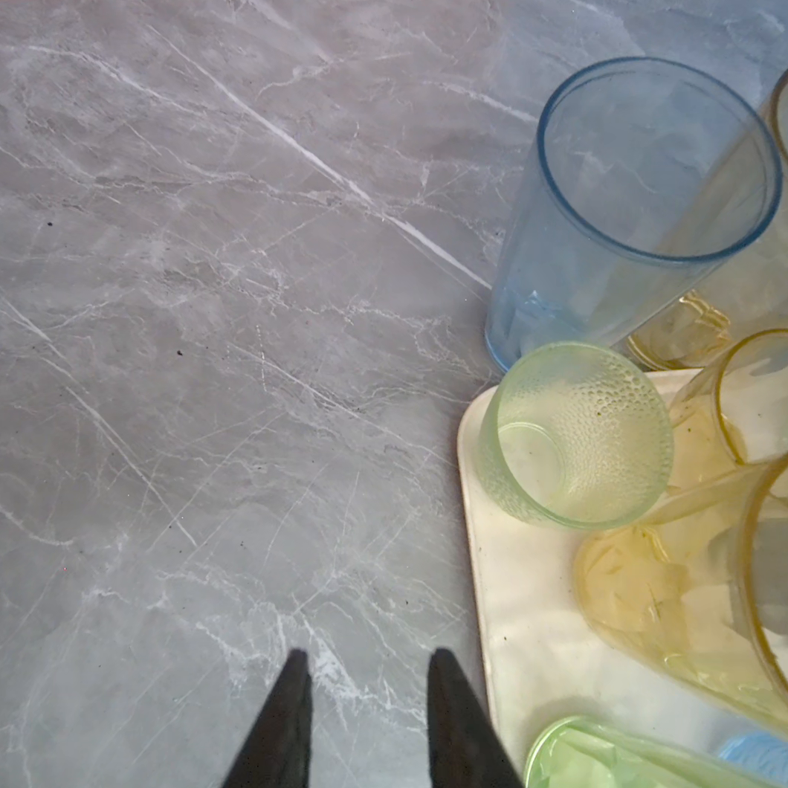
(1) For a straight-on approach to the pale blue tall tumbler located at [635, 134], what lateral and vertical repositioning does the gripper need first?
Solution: Right 10.9 cm / up 8.5 cm.
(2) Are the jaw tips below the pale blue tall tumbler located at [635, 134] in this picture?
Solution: Yes.
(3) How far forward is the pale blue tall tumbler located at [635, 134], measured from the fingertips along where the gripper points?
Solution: Approximately 16.1 cm.
